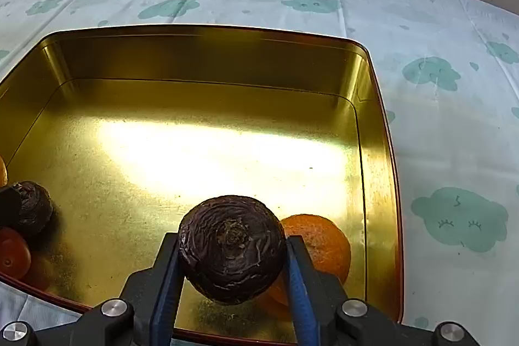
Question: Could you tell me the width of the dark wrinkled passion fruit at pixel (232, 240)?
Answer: 1.4 inches

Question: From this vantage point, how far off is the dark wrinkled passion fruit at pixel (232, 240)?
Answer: 4.2 inches

